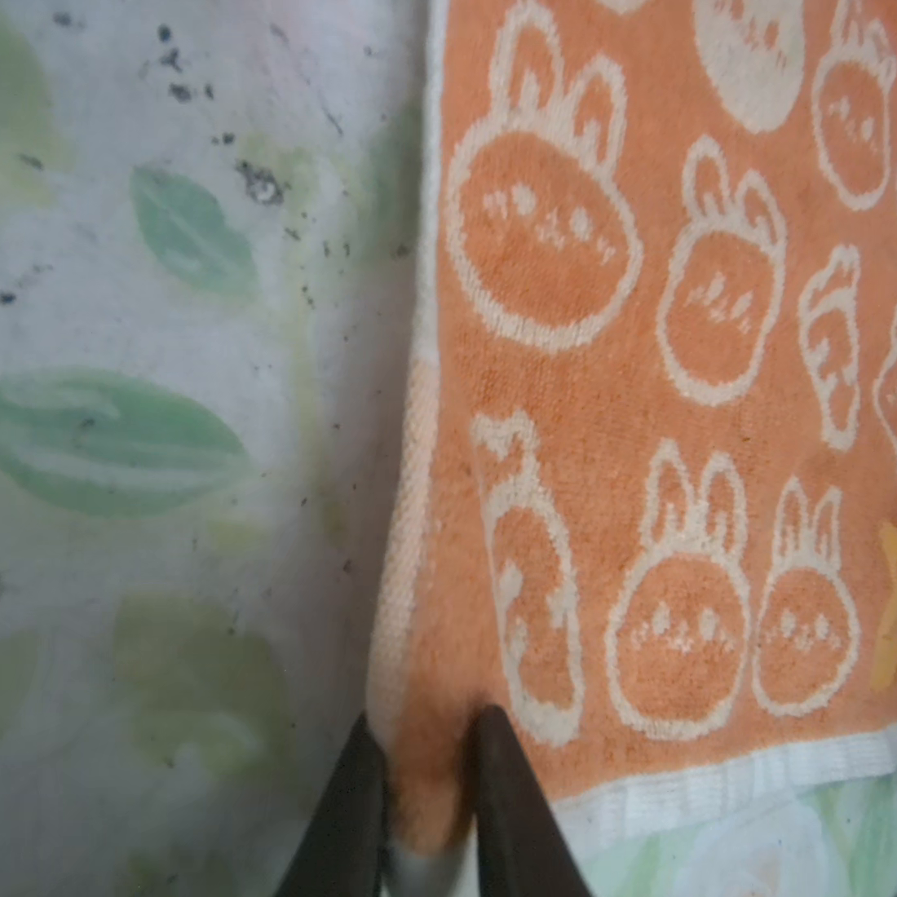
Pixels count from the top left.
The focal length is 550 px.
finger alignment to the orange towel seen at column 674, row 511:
62 mm right, then 8 mm up
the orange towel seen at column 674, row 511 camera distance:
139 mm
